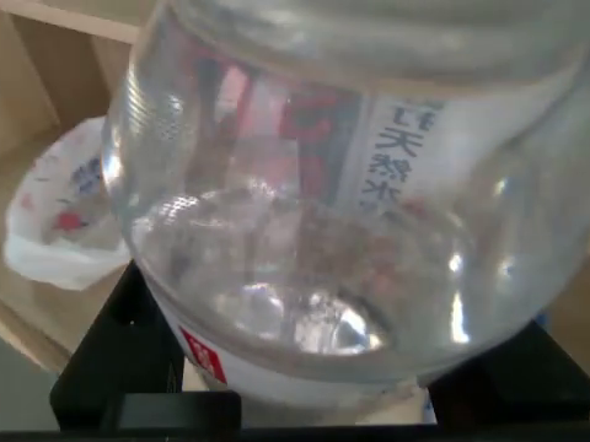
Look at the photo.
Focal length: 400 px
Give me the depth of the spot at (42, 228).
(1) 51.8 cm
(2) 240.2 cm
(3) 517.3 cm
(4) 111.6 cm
1
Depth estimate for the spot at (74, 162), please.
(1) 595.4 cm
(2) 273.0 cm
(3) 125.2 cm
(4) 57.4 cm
4
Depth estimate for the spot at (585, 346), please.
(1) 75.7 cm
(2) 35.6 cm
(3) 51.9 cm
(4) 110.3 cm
3
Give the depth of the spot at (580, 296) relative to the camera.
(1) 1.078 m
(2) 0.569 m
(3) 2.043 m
2
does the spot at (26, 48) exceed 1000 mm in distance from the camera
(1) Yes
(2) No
2
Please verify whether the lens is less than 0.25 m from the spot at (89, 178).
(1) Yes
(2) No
2
